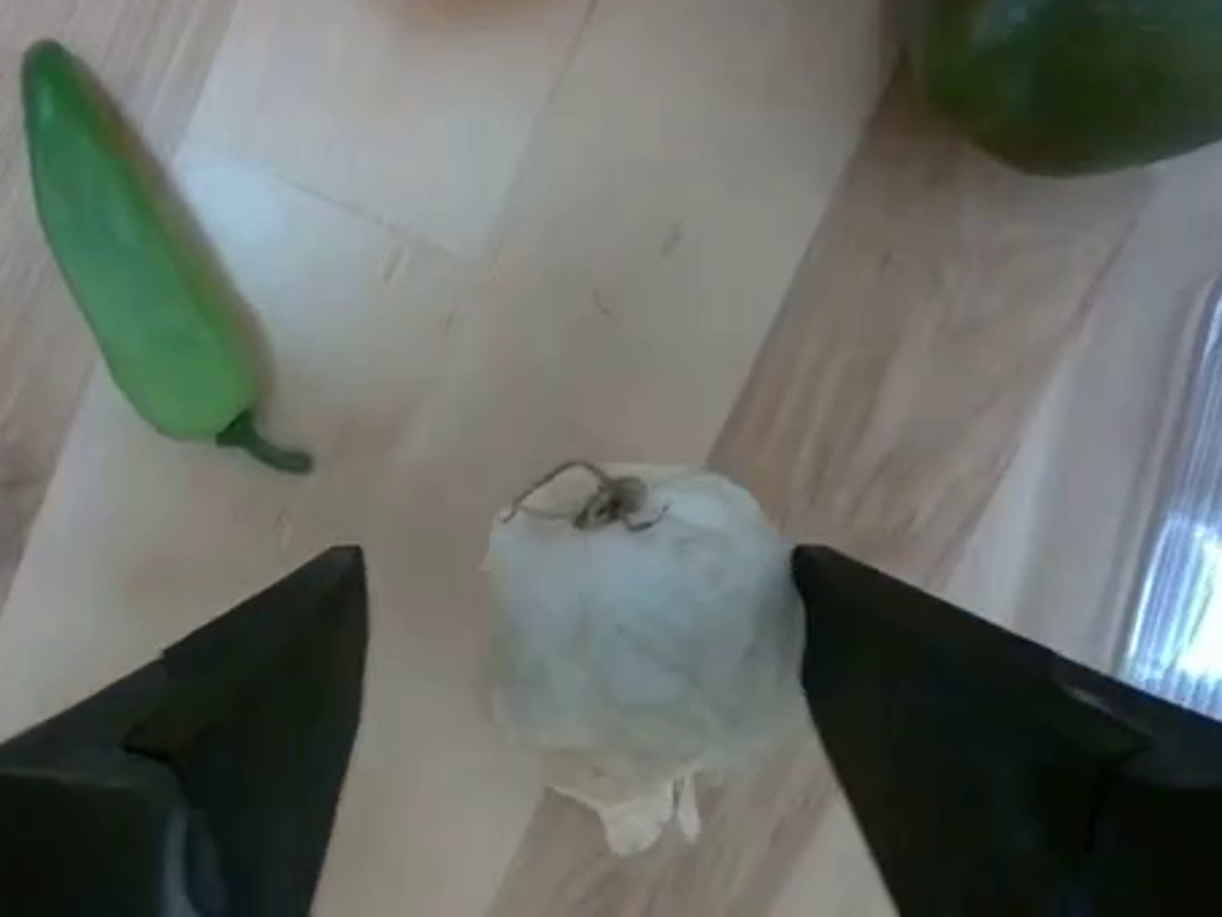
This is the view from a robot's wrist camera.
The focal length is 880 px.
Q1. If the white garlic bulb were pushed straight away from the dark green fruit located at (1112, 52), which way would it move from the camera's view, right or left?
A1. left

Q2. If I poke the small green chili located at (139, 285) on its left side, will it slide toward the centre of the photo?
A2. yes

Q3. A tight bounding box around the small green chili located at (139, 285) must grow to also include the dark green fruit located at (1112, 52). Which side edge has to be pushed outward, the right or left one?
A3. right

